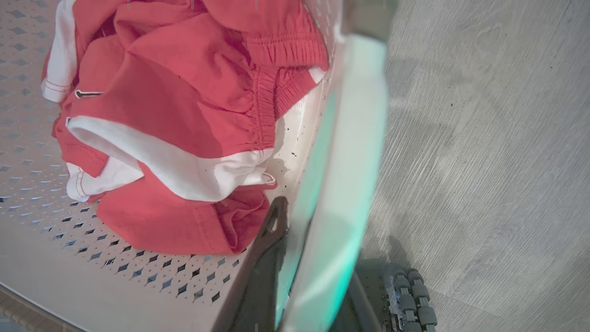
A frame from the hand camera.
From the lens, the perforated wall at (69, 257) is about 15.8 cm away.
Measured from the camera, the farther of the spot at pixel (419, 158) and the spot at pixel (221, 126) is the spot at pixel (419, 158).
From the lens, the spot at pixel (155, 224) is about 15.9 cm away.
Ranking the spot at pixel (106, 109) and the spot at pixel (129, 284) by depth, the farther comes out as the spot at pixel (129, 284).
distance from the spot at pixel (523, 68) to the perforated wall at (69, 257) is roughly 54.2 cm
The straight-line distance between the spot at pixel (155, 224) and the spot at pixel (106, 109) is 8.1 cm.
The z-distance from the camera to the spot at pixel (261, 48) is 14.6 cm.
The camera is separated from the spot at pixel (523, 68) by 30.0 cm.
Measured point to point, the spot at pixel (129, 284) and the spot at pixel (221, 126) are 13.0 cm apart.
